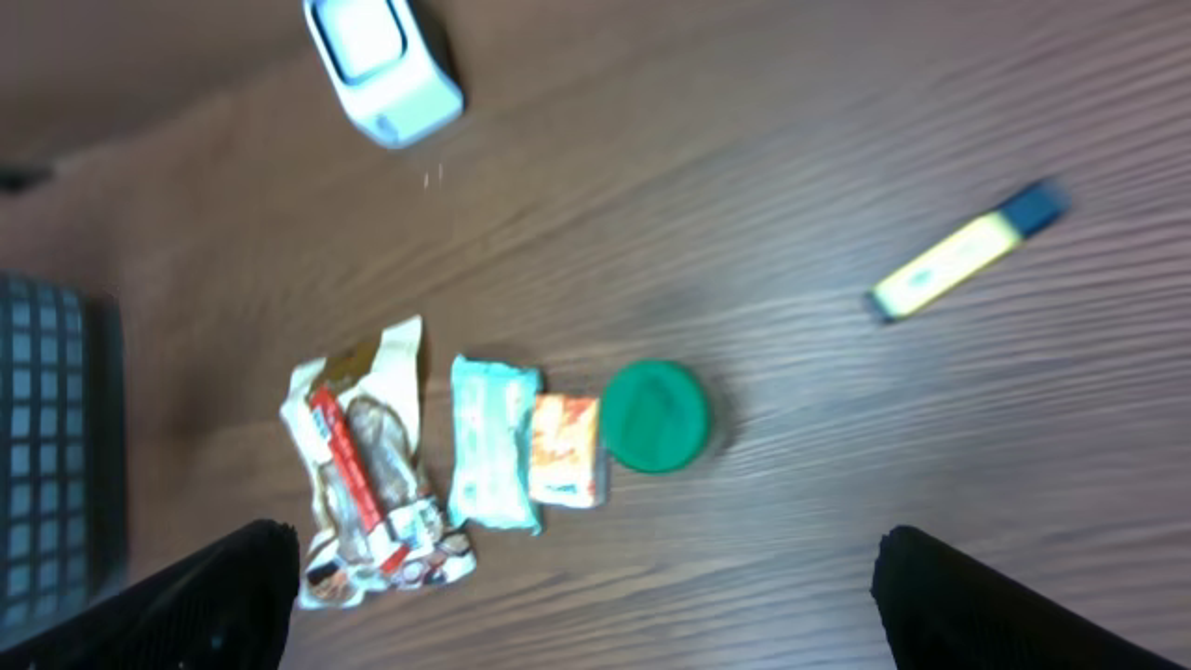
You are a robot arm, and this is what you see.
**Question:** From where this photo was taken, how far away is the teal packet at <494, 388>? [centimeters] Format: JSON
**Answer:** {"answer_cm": 44.6}

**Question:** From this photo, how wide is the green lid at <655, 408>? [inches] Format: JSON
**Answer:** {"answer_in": 2.5}

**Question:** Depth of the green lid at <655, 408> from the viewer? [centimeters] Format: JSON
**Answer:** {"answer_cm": 34.5}

